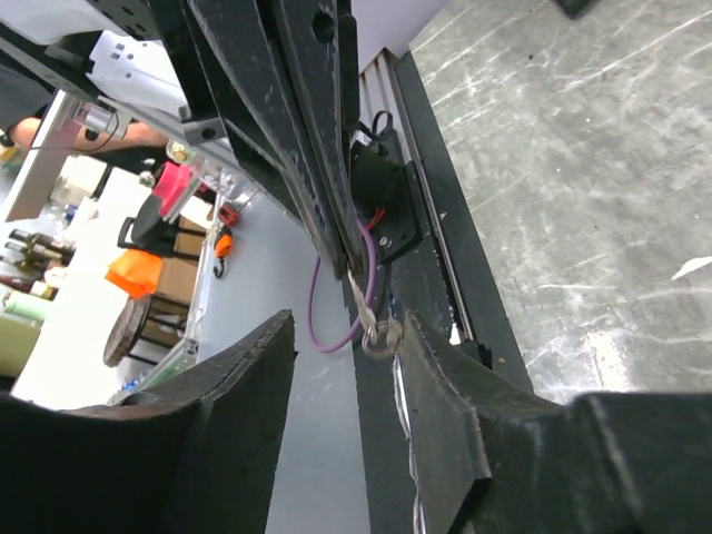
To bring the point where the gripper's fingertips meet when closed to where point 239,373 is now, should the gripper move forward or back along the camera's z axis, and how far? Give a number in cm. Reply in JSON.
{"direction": "back", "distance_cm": 6.0}

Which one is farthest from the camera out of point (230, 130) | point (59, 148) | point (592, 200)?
point (59, 148)

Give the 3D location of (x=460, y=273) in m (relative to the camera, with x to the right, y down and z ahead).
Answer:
(0.083, 0.007, 0.380)

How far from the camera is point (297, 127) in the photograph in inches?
5.60

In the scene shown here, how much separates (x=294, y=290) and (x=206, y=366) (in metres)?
0.487

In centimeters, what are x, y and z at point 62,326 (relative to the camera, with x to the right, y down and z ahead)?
(-148.6, 30.5, 213.3)

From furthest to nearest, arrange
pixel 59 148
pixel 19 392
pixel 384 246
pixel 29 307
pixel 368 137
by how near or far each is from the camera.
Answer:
1. pixel 29 307
2. pixel 19 392
3. pixel 59 148
4. pixel 368 137
5. pixel 384 246

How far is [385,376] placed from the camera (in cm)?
38.6

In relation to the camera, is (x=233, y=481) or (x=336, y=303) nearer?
(x=233, y=481)

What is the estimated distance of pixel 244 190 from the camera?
0.851 metres

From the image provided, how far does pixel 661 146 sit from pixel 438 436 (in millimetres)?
299

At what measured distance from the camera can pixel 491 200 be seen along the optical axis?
1.253 ft

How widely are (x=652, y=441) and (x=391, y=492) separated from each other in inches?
13.39

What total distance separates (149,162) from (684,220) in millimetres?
1381

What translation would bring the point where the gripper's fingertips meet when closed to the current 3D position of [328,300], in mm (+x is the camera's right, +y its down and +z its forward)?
(-35, 23, 355)

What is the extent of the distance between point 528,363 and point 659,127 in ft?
0.597

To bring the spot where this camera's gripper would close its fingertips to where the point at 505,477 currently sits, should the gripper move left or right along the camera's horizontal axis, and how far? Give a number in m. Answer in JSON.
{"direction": "right", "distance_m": 0.021}

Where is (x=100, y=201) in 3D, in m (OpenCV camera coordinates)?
(-1.564, -0.373, 2.573)

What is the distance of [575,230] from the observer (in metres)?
0.308

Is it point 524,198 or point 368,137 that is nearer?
point 524,198

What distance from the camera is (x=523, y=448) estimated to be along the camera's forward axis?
4.4 centimetres

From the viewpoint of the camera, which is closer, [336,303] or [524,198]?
[524,198]

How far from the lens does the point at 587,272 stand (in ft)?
0.949

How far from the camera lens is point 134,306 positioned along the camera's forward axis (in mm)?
2033

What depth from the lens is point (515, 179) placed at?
14.57 inches

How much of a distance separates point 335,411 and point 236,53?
351mm

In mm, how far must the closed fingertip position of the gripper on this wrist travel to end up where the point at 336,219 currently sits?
34
